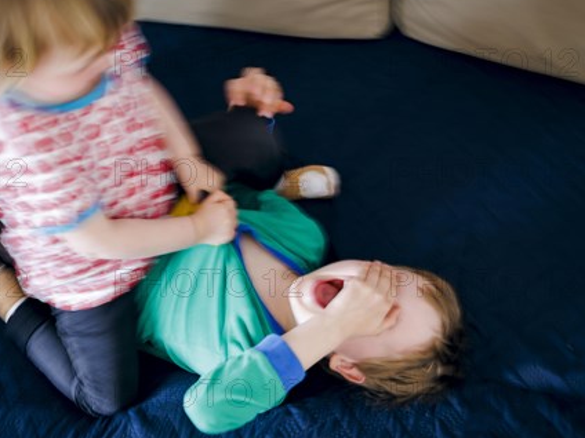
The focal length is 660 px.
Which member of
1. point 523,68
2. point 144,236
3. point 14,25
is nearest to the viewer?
point 14,25

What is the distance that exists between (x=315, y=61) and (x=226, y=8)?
0.67 ft

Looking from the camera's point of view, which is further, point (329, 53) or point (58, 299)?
point (329, 53)

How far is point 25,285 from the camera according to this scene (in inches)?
35.8

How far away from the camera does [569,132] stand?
117cm

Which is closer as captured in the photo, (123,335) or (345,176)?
(123,335)

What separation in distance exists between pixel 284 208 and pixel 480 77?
492 mm

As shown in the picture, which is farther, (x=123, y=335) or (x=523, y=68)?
(x=523, y=68)

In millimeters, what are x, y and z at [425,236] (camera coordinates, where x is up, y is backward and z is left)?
(-27, -1060, -210)

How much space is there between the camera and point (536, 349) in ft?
3.13

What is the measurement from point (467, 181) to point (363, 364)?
40cm

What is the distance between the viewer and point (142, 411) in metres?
0.90

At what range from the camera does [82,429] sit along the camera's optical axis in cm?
88

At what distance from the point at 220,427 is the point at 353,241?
0.37 m

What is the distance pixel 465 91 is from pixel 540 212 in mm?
283

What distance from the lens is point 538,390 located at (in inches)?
36.4

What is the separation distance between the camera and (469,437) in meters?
0.87

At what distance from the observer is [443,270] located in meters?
1.02

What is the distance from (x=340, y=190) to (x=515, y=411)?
43 centimetres

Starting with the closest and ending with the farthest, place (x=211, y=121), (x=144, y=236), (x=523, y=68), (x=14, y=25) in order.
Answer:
(x=14, y=25)
(x=144, y=236)
(x=211, y=121)
(x=523, y=68)

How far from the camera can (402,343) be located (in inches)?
34.8

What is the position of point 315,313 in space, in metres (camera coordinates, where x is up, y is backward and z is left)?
(-0.13, -0.89, -0.03)

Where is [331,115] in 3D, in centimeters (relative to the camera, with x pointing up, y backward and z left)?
(19, -121, -7)
